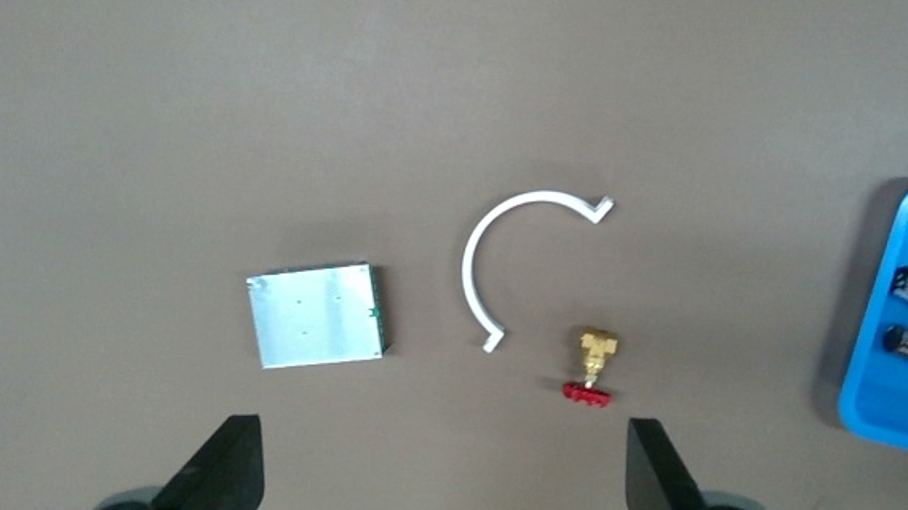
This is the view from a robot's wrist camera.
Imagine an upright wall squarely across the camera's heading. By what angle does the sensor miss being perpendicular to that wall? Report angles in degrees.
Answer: Approximately 12°
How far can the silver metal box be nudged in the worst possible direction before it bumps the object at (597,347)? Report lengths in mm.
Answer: Approximately 187mm
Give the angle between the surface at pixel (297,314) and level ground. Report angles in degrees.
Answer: Approximately 0°
